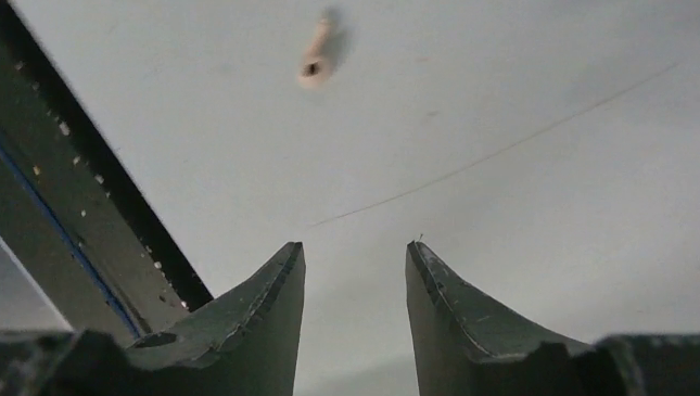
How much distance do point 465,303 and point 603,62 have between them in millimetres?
143

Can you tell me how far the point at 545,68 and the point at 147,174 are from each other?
23.0 cm

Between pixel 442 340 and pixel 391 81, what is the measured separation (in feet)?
0.503

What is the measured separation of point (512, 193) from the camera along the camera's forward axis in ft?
0.720

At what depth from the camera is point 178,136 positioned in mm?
267

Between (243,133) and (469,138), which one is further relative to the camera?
(243,133)

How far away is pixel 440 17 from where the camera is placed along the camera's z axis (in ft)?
0.650

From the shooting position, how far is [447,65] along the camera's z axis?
20.5 cm

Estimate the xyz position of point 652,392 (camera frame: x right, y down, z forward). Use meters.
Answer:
(0.021, 0.014, 0.032)

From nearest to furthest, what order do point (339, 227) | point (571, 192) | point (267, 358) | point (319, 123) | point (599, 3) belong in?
1. point (267, 358)
2. point (599, 3)
3. point (571, 192)
4. point (319, 123)
5. point (339, 227)

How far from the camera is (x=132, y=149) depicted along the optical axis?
0.283m

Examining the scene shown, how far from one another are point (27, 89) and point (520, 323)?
1.040 feet

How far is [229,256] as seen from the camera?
11.57 inches

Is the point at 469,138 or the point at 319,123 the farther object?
the point at 319,123

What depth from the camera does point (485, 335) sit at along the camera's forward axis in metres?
0.075

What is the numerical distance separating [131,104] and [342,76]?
0.131m

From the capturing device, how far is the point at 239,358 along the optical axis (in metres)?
0.066

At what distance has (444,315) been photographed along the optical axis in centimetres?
8.7

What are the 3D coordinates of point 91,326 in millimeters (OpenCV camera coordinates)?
(-200, 99, 362)

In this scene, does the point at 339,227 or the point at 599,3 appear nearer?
the point at 599,3

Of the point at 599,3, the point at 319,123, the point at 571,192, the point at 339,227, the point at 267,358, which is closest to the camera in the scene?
the point at 267,358

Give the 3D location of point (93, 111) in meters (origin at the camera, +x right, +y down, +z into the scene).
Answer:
(-0.153, -0.052, 0.280)

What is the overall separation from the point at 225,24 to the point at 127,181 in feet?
0.423
